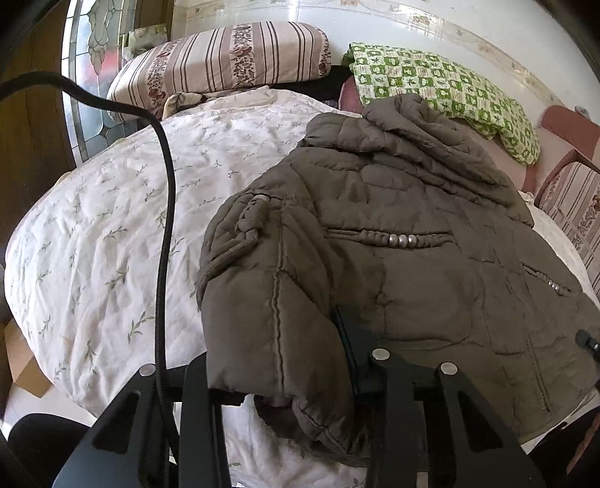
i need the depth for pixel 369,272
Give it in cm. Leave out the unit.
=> 15.1
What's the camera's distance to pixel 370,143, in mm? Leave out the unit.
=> 298
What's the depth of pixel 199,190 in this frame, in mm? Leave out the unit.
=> 230
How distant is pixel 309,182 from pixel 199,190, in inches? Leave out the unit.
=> 4.7
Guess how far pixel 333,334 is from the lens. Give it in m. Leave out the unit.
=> 0.085
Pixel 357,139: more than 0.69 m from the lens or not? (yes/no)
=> no
